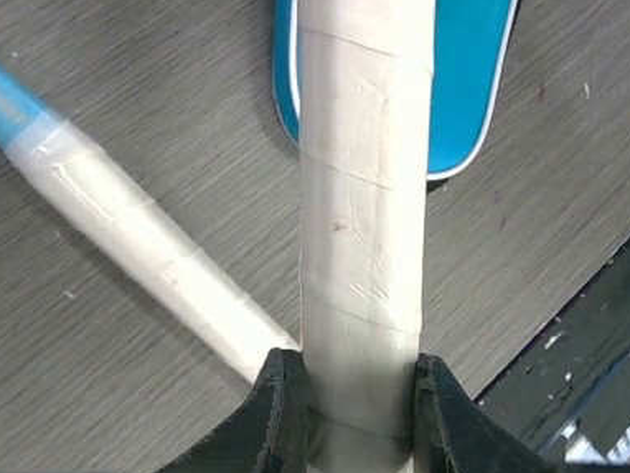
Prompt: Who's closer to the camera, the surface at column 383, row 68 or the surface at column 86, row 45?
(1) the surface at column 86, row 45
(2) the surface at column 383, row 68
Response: 2

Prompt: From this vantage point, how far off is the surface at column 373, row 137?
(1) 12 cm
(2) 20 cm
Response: 1

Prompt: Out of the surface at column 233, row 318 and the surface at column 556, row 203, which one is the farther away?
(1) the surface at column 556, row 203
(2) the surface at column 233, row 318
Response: 1

